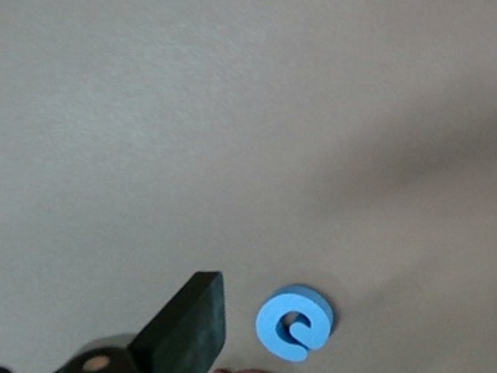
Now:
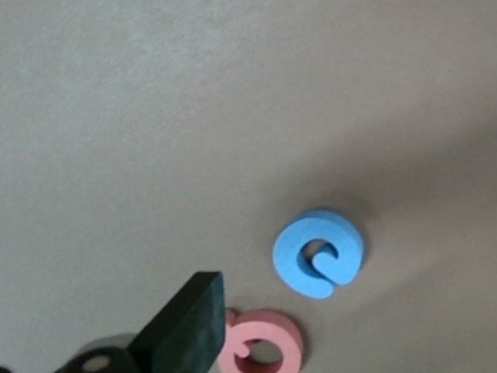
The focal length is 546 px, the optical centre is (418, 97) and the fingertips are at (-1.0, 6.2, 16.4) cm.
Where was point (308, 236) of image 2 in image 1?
[285, 309]
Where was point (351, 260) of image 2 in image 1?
[322, 328]
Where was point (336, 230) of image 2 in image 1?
[308, 304]
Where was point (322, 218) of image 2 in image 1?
[296, 293]
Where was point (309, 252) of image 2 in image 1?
[286, 321]
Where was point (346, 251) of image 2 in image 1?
[317, 321]
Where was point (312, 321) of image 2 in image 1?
out of view
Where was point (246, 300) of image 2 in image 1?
[234, 362]
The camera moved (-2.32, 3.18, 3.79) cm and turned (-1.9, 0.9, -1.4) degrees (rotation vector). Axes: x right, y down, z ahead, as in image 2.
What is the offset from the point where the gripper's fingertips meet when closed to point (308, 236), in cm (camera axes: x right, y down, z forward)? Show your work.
In image 1: (285, 309)
Lens distortion: small
With the camera's turn undone = (285, 309) rotated by (1.9, -0.9, 1.4) degrees = (273, 286)
Shift in y = 286 - 236 = 50 px
Pixels from centre = 286 - 97 = 189 px
Depth = (focal length * move down - pixels from centre * move ahead) / shift = (546 * 3.18 - 189 * 3.79) / 50 = (1736.28 - 716.31) / 50 = 1019.97 / 50 = 20.4 cm
Right of the camera = (x - centre x) * depth / focal length = (308 - 418) * 20.4 / 546 = -4.1 cm
Down from the camera = (y - centre y) * depth / focal length = (236 - 97) * 20.4 / 546 = 5.2 cm
Offset = (right, down, depth) - fingertips = (-4.1, 5.2, 20.4) - (-1.0, 6.2, 16.4) = (-3.1, -1.0, 4.0) cm
Between the fingers? no
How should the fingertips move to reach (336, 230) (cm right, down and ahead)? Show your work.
In image 1: (308, 304)
Lens distortion: small
With the camera's turn undone = (308, 304) rotated by (1.9, -0.9, 1.4) degrees = (296, 281)
Shift in y = 281 - 230 = 51 px
Pixels from centre = 281 - 97 = 184 px
Depth = (focal length * move down - pixels from centre * move ahead) / shift = (546 * 3.18 - 184 * 3.79) / 51 = (1736.28 - 697.36) / 51 = 1038.92 / 51 = 20.4 cm
Right of the camera = (x - centre x) * depth / focal length = (336 - 418) * 20.4 / 546 = -3.1 cm
Down from the camera = (y - centre y) * depth / focal length = (230 - 97) * 20.4 / 546 = 5.0 cm
Offset = (right, down, depth) - fingertips = (-3.1, 5.0, 20.4) - (-1.0, 6.2, 16.4) = (-2.1, -1.2, 4.0) cm
Between the fingers? no
